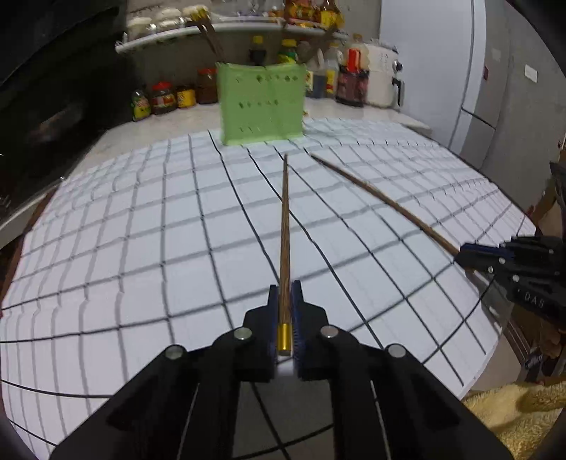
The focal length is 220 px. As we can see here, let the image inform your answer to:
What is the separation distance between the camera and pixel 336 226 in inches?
7.55

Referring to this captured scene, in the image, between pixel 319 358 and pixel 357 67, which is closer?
pixel 319 358

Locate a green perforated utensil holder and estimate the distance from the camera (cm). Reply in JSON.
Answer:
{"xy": [260, 104], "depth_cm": 28.8}

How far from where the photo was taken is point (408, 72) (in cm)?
62.2

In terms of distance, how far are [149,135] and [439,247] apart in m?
0.584

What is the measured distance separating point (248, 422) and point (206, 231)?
0.491ft

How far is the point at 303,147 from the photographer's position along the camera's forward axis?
318 millimetres

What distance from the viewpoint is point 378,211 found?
8.28 inches

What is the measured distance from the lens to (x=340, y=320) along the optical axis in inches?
5.12

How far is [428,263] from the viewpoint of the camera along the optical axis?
163 mm

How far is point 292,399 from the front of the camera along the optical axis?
0.095 meters

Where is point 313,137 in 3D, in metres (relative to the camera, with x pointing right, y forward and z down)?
(0.055, 0.355, -0.179)

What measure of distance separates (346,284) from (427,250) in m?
0.098

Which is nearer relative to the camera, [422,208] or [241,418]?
[241,418]

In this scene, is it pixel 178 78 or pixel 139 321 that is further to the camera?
pixel 178 78

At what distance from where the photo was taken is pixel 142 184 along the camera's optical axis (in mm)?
233

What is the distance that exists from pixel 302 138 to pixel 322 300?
0.975 feet

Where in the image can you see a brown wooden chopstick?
[284,226]

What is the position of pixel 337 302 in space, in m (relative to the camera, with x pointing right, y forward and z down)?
(0.037, 0.140, 0.043)
